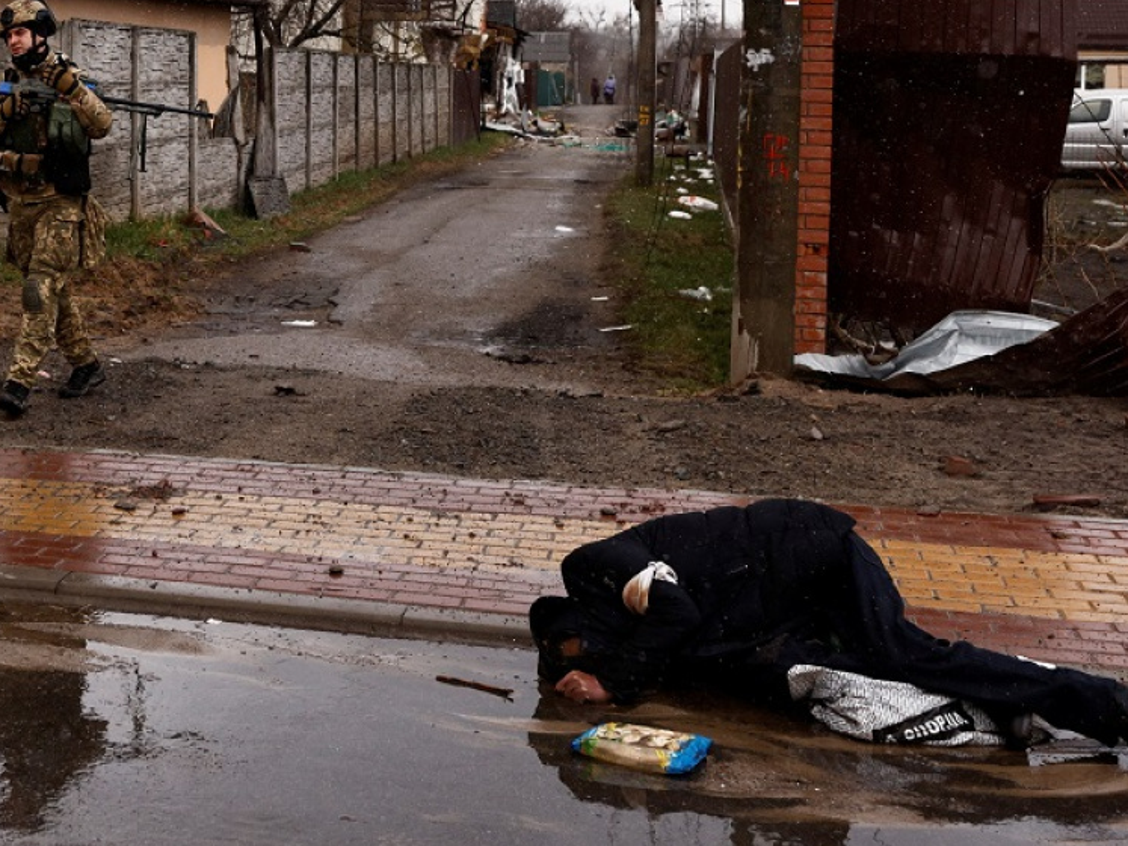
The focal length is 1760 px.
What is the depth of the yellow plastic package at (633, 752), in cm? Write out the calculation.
Opposite edges: (575, 738), (705, 761)
Physical size ≈ 36.9 cm
Apparent size = √((705 - 575)² + (761 - 738)²) = 132 px
Depth = focal length · physical size / apparent size = 1760 · 36.9 / 132 = 492.0 cm
